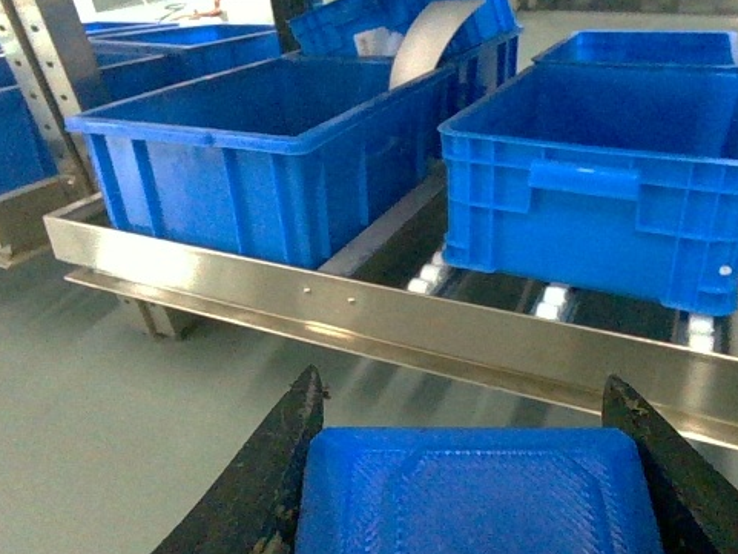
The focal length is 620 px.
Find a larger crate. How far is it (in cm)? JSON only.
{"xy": [697, 51], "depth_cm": 126.7}
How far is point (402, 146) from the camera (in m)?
0.886
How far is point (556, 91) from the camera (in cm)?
99.6
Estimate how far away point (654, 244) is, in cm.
61.2
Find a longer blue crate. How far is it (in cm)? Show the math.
Location: (421, 516)
Endpoints: (299, 517), (654, 517)
Span in pixels = 654 − 299 = 355 px
Real span ≈ 3.8 cm
Distance = focal length × real span ÷ span in pixels = 620 × 3.8 ÷ 355 = 6.6 cm
